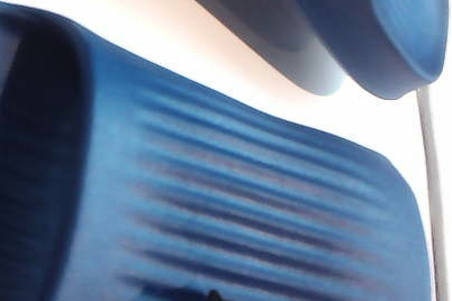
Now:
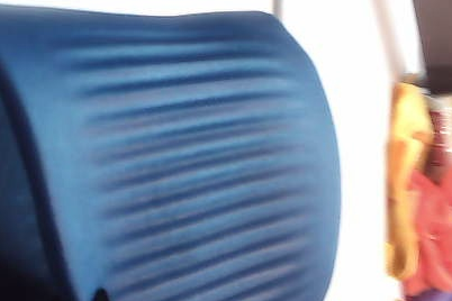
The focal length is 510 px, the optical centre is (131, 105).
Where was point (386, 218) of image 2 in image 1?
out of view
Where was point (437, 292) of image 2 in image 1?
out of view
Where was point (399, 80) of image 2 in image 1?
out of view
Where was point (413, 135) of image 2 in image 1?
out of view
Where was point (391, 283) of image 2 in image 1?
out of view
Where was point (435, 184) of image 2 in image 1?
out of view
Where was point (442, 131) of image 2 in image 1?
out of view
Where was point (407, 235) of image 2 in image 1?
out of view
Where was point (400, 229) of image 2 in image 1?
out of view
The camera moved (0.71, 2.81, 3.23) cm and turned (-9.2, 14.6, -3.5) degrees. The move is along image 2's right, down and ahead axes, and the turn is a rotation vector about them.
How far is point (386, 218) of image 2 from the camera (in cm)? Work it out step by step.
In image 1: out of view, so can't triangulate
Depth ≈ 59.2 cm
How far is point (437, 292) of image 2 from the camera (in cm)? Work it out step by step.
In image 1: out of view, so can't triangulate
Depth ≈ 65.8 cm
